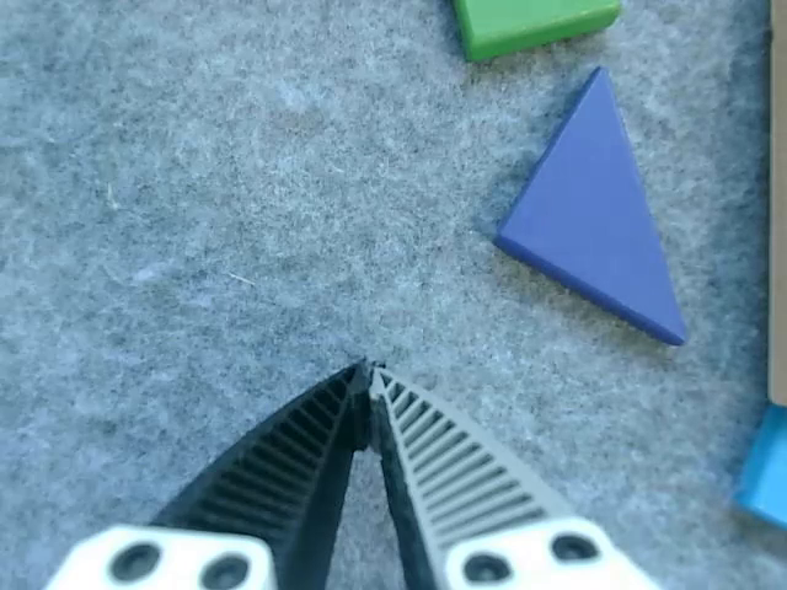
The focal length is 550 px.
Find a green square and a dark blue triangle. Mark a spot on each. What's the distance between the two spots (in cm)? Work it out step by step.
Green square: pixel (498, 27), depth ≈ 12.5 cm
Dark blue triangle: pixel (581, 224), depth ≈ 12.1 cm
Offset in the image plane ≈ 4.8 cm
Depth offset = 12.5 − 12.1 = 0.4 cm
Straight-line distance = √(offset in the image plane² + depth offset²) = √(4.8² + 0.4²) = 4.8 cm
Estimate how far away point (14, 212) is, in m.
0.139
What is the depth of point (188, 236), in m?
0.135
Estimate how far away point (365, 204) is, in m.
0.133
